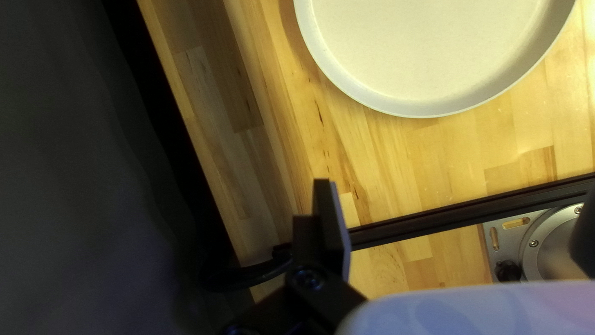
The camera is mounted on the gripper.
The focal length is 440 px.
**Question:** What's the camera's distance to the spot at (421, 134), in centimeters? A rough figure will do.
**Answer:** Roughly 46 cm

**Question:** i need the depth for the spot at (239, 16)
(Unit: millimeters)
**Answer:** Roughly 437 mm

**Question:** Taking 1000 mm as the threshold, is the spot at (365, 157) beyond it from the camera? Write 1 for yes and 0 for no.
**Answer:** 0

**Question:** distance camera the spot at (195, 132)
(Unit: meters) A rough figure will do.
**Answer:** Roughly 0.48 m

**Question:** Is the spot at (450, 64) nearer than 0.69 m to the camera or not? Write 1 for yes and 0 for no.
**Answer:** 1

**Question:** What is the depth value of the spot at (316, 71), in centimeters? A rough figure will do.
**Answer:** Roughly 45 cm

